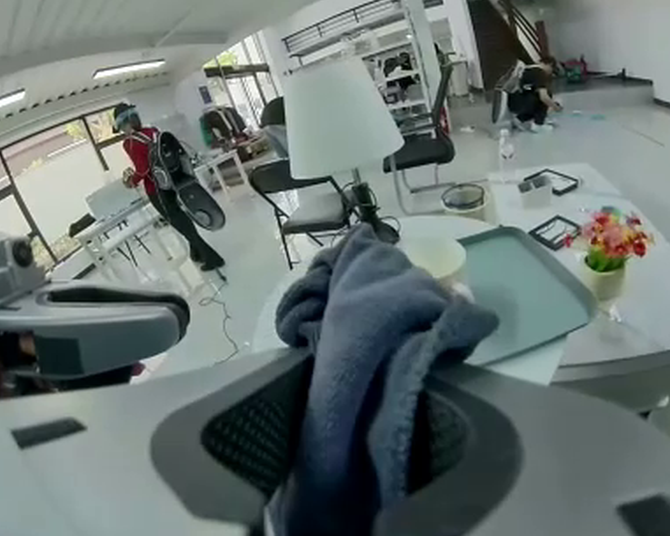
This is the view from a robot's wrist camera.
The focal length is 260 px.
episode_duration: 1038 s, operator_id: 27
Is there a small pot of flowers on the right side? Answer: Yes, a small pot of flowers sits on the table at the right.
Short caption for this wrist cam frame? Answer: Gripper holding fabric in a bright room
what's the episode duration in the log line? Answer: The episode duration is 1038 s.
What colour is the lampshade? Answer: White, slightly greenish
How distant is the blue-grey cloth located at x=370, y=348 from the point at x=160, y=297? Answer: 4.6 inches
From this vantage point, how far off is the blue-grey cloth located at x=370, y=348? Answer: 3.4 inches
